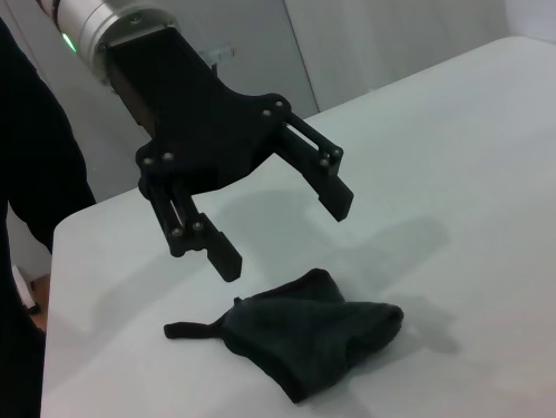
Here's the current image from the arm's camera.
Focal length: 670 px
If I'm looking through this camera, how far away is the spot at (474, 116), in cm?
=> Around 64.3 centimeters.
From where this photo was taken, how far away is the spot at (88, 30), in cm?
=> Around 37.8 centimeters.
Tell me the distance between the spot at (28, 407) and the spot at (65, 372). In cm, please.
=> Around 107.9 centimeters.
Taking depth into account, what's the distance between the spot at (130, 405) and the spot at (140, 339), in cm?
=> Around 6.8 centimeters.
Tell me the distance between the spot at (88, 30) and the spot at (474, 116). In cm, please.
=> Around 39.5 centimeters.
